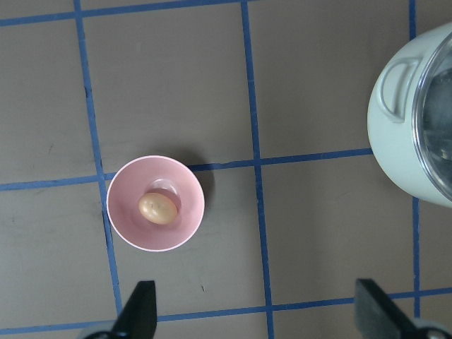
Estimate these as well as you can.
Query: Tell me the sideways offset of the egg at [156, 206] relative to the end effector.
Options: left 11.6 centimetres | right 11.6 centimetres
Result: left 11.6 centimetres
Query: How far forward is the egg at [156, 206], measured from the fingertips along where the gripper points?
Options: 7.6 centimetres | 15.4 centimetres | 31.1 centimetres
Result: 31.1 centimetres
